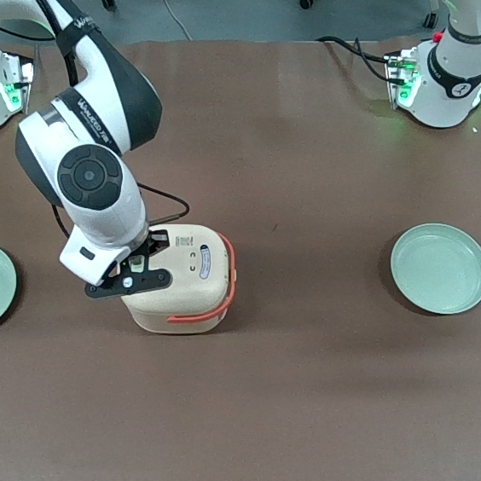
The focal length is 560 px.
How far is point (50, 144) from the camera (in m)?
0.61
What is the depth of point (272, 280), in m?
1.15
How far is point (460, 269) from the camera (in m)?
1.15
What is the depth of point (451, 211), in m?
1.20
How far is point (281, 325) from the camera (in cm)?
112.1
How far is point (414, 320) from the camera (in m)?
1.11
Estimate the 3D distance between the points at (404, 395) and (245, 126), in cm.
67.8
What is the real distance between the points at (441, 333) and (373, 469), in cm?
30.2
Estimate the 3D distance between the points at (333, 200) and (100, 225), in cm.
72.7
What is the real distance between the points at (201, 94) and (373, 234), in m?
0.52
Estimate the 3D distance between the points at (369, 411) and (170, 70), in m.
0.90
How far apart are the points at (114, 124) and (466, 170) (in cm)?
90.8
